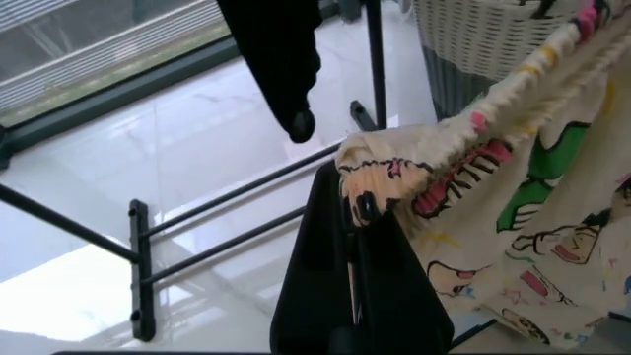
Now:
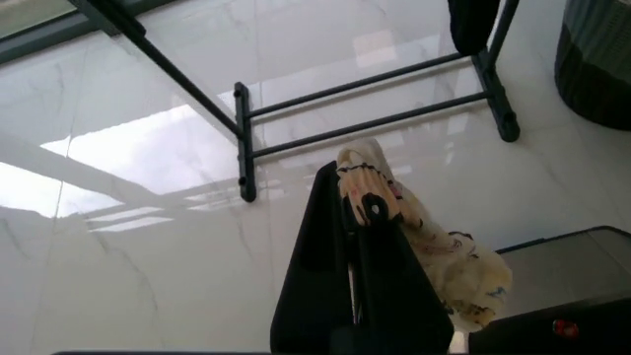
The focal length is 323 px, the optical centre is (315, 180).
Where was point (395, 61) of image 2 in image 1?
[299, 155]
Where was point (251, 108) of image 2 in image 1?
[150, 226]
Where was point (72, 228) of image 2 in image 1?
out of view
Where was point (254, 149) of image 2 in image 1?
[153, 272]
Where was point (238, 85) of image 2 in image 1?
[133, 203]
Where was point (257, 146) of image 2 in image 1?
[157, 268]
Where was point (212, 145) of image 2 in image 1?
[104, 276]
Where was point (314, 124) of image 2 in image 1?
[221, 232]
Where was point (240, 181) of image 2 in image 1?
[132, 317]
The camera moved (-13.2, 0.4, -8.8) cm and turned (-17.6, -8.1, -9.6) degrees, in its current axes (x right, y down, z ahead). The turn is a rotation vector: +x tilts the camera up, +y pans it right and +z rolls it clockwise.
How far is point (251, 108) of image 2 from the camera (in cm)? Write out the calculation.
Match in image 1: (150, 226)
Lens distortion: small
With the camera's turn undone = (150, 226) rotated by (17.6, 8.1, 9.6) degrees = (205, 103)
Parallax in x = 205 - 251 = -46 px
Pixels from centre = 205 - 315 = -110 px
Depth = (focal length × move right - pixels from centre × move ahead) / parallax = (323 × (-13.2) - (-110) × (-8.8)) / (-46) = (-4263.6 - 968) / (-46) = -5231.6 / (-46) = 113.7 cm
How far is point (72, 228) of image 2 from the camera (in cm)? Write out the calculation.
Match in image 1: out of view, so can't triangulate
Depth by eye ≈ 116.1 cm
